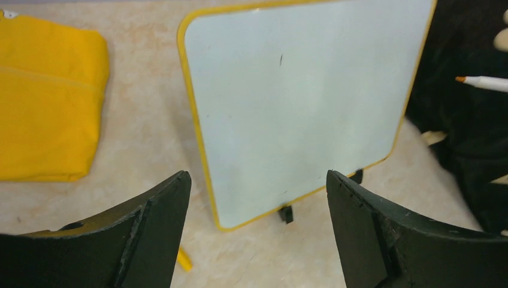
Input: Is the marker positioned to the left or right of the gripper in this frame?
Output: right
Input: How much lateral travel brings the tool tip in line with the whiteboard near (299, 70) (millimetres)?
Output: right 46
Input: Along the tool's pointing axis, how far past the tip is the marker (millimetres)? Digits only.
Output: 83
